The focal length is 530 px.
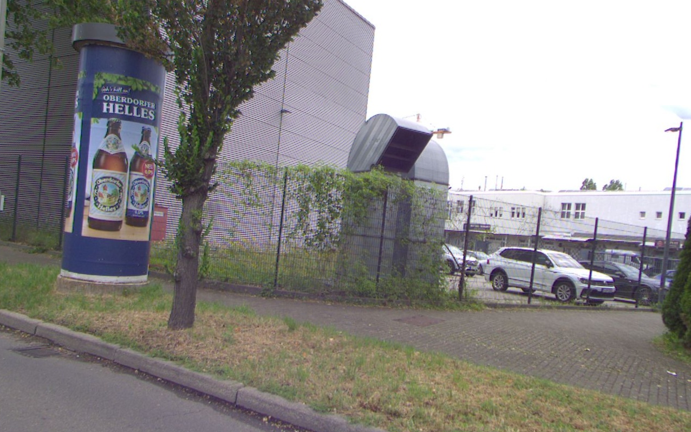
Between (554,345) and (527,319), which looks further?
(527,319)

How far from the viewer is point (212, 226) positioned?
6.79 m

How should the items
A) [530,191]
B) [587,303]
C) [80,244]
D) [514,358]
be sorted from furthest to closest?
1. [530,191]
2. [587,303]
3. [80,244]
4. [514,358]

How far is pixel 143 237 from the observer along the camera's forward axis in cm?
905

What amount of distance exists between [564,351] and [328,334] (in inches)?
165

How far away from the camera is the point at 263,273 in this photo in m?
12.4

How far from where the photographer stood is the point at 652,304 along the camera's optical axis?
17115mm

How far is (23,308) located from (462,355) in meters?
6.26

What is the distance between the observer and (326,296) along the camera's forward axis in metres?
11.4

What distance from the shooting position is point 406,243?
12395mm

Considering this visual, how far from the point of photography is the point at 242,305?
9.98 meters

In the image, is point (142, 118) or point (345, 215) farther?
point (345, 215)

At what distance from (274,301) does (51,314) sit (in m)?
4.64

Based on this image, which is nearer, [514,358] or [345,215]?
[514,358]

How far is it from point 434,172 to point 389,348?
7.84m

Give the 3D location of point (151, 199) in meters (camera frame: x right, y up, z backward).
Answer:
(-3.30, 0.27, -9.21)

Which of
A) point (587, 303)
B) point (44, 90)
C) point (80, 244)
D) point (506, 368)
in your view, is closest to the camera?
point (506, 368)

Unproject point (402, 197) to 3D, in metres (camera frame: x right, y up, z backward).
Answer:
(1.30, 0.39, -12.21)

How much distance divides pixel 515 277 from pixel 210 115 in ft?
48.3

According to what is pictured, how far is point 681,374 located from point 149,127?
922cm

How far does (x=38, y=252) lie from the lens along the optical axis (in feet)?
48.9

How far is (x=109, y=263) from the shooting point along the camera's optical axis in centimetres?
865

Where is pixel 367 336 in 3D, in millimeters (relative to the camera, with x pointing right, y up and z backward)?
(344, -1809, -8221)
